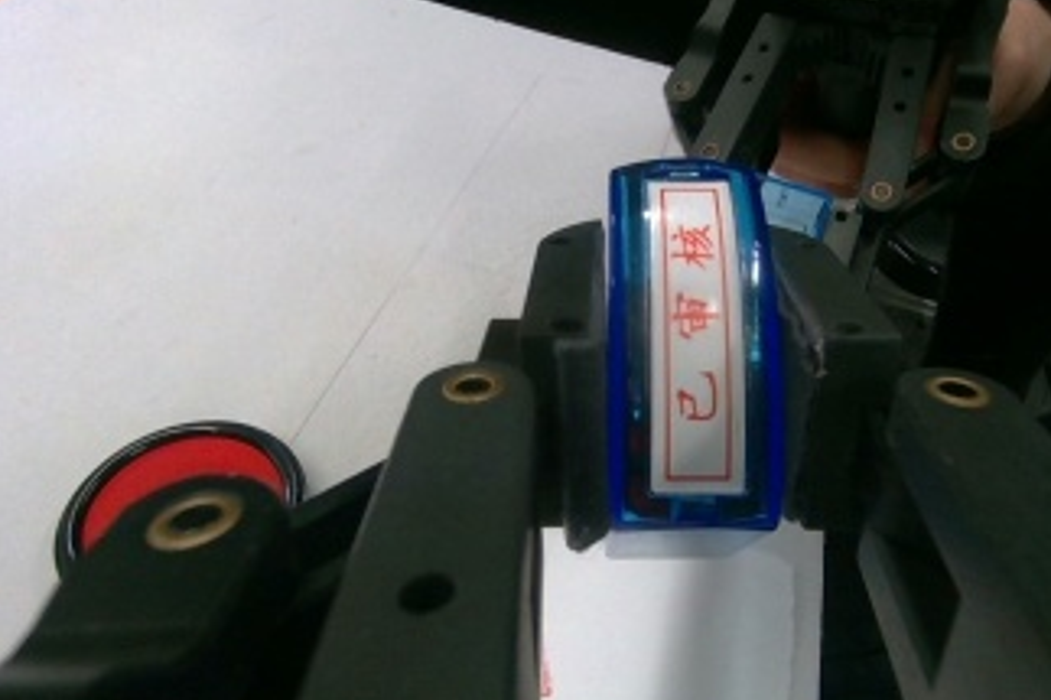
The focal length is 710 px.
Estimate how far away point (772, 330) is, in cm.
9.6
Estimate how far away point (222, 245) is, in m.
0.311
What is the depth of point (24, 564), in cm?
21.2
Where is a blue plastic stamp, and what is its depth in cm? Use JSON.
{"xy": [697, 470], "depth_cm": 9.4}
